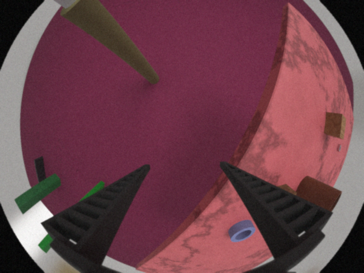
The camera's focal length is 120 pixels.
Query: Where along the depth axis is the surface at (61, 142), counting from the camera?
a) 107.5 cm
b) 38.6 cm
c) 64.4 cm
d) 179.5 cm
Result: a)
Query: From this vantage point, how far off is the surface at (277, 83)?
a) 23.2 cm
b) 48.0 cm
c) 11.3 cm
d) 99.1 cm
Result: c)
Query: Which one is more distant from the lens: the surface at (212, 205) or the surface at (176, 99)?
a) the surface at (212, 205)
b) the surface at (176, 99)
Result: b)
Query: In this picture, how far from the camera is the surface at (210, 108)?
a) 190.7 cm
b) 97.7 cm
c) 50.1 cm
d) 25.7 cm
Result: b)
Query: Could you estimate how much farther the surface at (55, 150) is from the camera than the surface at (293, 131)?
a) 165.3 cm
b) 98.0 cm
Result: b)
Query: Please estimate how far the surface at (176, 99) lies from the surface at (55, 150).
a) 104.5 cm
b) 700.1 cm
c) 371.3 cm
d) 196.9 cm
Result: d)
